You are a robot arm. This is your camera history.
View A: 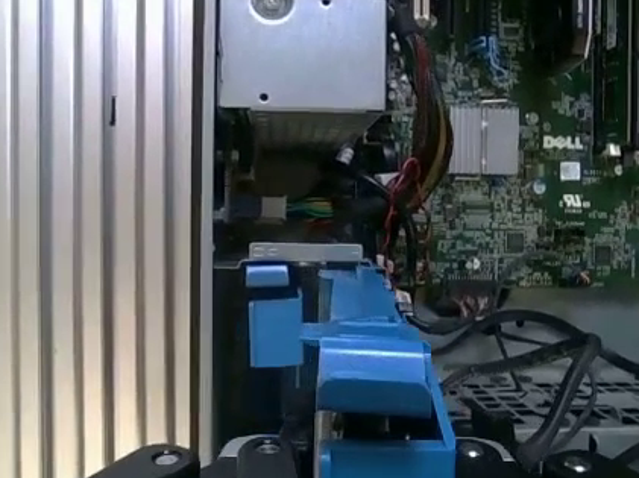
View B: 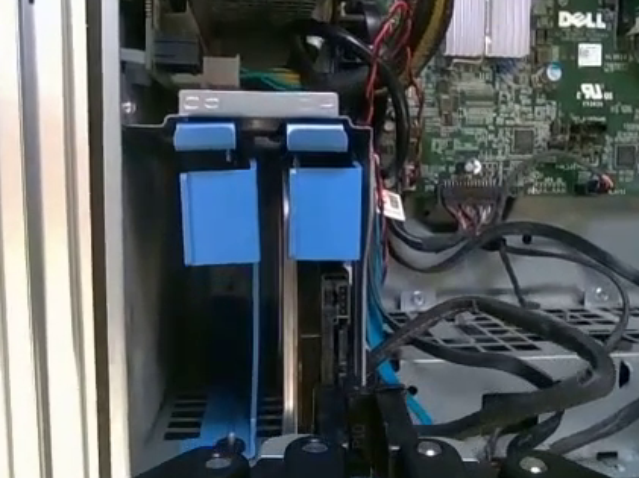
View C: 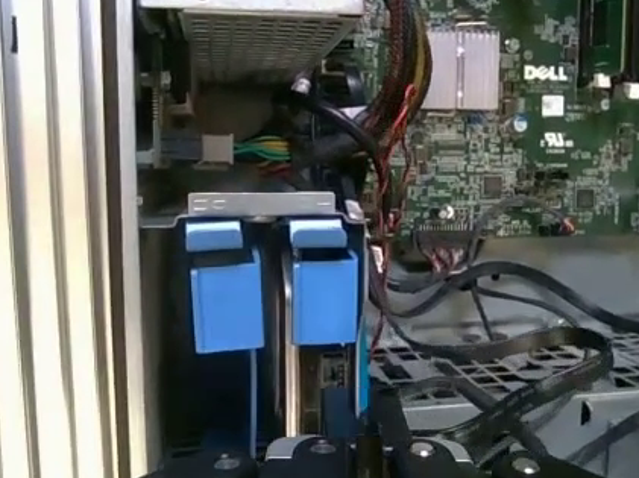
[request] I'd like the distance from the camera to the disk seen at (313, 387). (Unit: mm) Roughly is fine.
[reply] approximately 193 mm
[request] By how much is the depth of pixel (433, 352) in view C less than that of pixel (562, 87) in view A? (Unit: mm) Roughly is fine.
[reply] 59 mm
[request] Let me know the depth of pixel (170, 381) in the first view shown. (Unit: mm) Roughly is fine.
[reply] approximately 379 mm
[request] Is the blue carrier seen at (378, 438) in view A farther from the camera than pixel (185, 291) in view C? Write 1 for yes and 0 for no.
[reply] 0
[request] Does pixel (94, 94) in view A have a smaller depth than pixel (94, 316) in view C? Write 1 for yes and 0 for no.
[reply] 0
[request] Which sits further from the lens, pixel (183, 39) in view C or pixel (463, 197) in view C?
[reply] pixel (463, 197) in view C
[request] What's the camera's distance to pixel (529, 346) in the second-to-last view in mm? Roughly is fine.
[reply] approximately 260 mm
